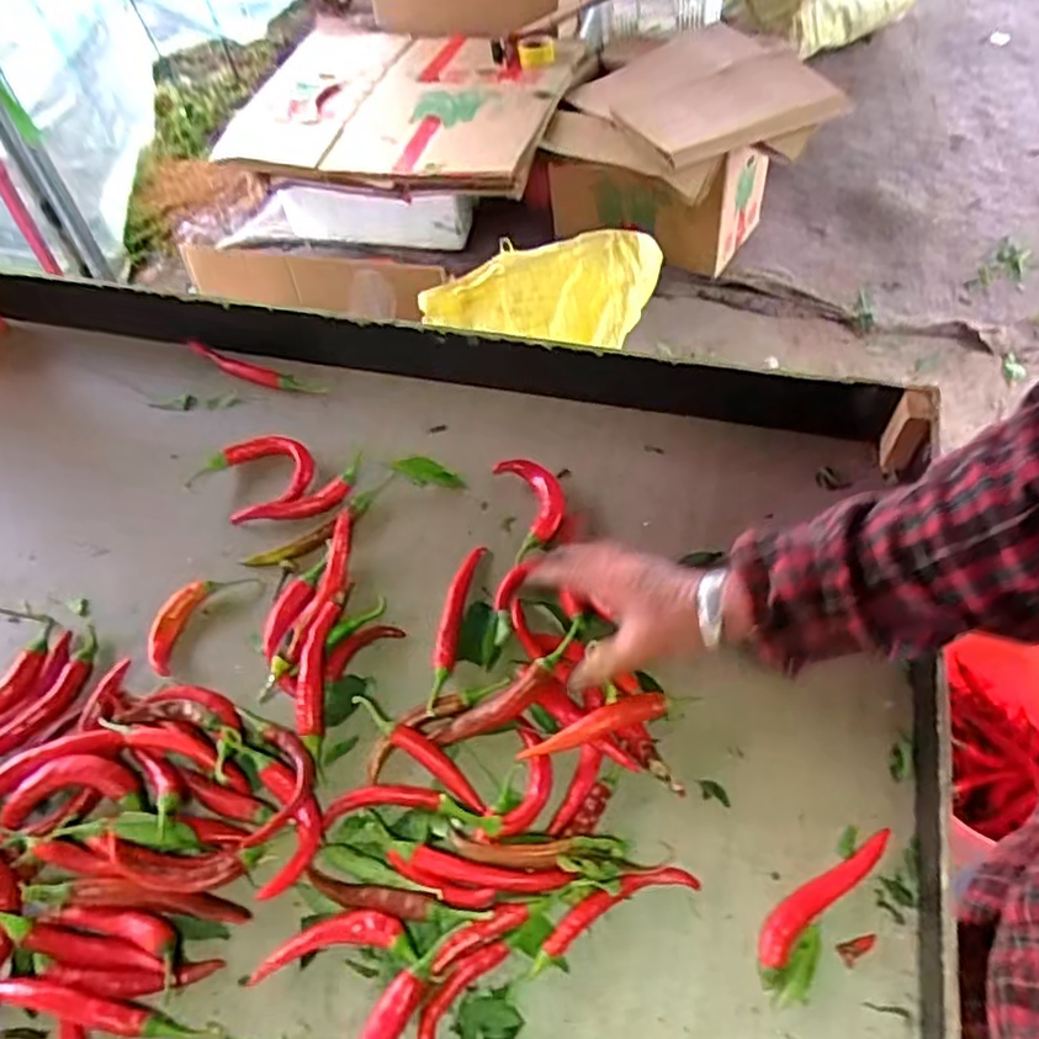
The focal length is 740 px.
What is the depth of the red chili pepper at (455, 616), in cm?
57.4
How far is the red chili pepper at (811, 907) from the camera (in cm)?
45.8
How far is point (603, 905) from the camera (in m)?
0.46
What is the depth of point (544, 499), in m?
0.62
